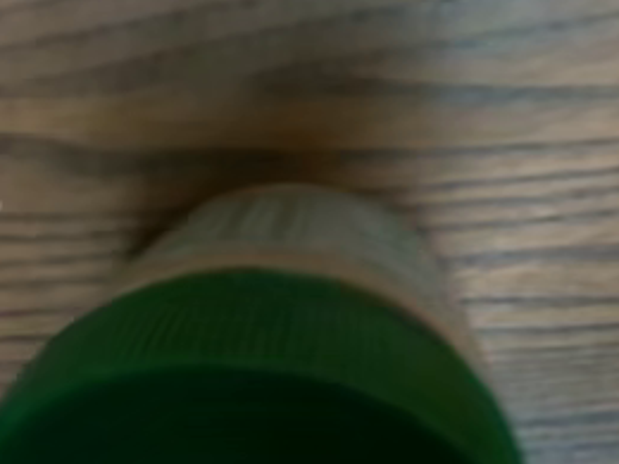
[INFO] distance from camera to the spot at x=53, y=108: 14.7 centimeters.
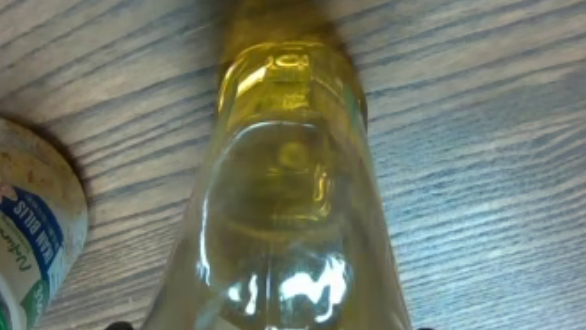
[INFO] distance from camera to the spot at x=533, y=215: 19.8 centimeters.
